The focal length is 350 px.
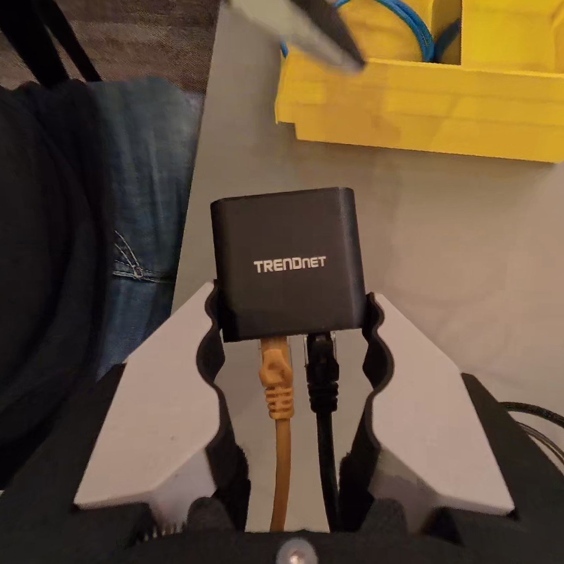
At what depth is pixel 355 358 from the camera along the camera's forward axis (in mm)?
304

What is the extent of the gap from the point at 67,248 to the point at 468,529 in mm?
346

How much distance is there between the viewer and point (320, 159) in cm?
37.2

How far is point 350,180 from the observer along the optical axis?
0.363m

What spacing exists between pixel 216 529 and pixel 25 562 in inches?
1.12

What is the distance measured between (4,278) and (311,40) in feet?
0.834

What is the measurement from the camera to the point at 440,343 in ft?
0.996

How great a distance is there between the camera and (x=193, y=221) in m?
0.357

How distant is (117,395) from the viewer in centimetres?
8.0

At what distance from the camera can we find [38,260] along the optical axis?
281mm

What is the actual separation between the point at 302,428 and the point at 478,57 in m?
0.428

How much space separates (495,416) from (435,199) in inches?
12.47

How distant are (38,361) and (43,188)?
141 mm

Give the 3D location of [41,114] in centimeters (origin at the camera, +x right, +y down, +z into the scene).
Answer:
(-23.0, -15.6, 36.9)

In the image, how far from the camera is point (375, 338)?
10.1 centimetres

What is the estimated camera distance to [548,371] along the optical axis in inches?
11.40

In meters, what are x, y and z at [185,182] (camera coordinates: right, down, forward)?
(-0.102, -0.102, 0.397)

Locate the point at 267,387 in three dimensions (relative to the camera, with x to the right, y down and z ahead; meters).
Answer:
(-0.005, 0.040, 0.124)
